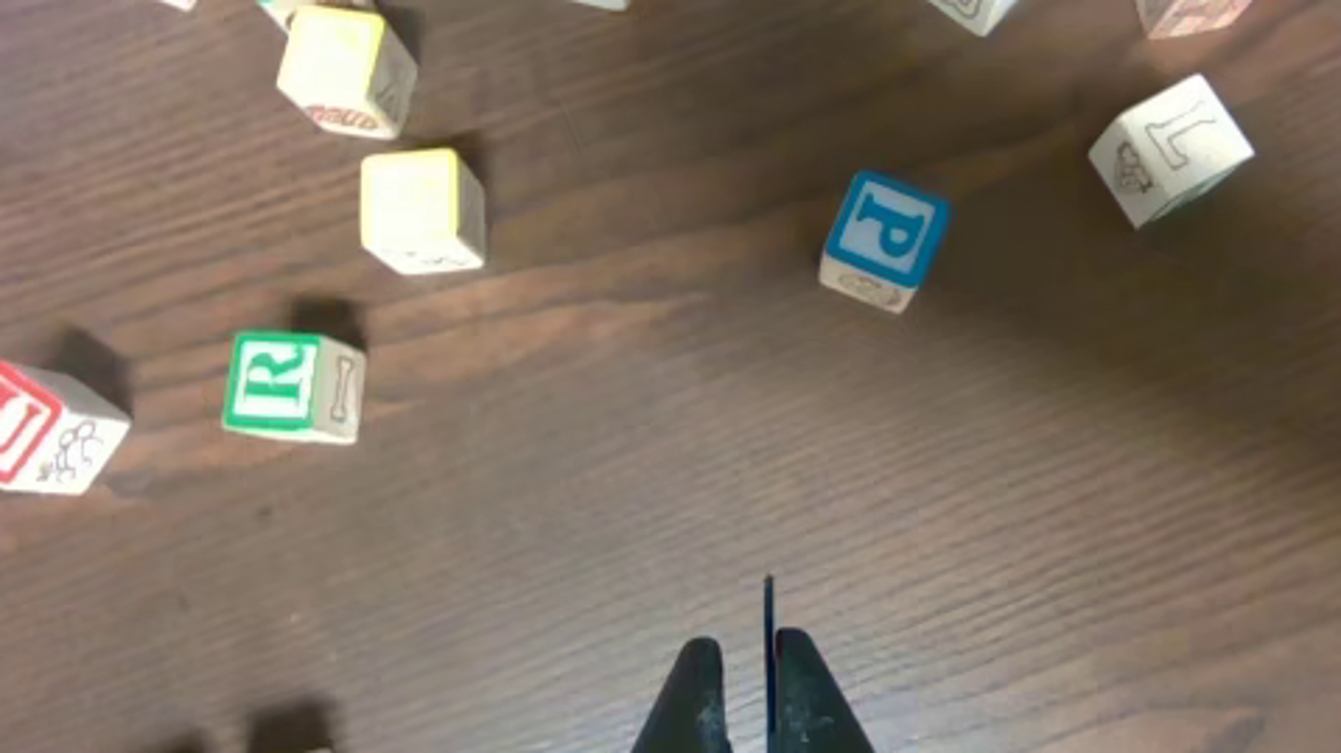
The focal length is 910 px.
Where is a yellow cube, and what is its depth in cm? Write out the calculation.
Pixel: (418, 186)
Endpoints: (424, 152), (424, 272)
Apparent size = 272 - 152 = 120 px
Actual size ≈ 3.8 cm
Depth = focal length × actual size / apparent size = 910 × 3.8 / 120 = 28.8 cm
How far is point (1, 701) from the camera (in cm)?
28.8
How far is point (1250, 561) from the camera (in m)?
0.279
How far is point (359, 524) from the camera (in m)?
0.292
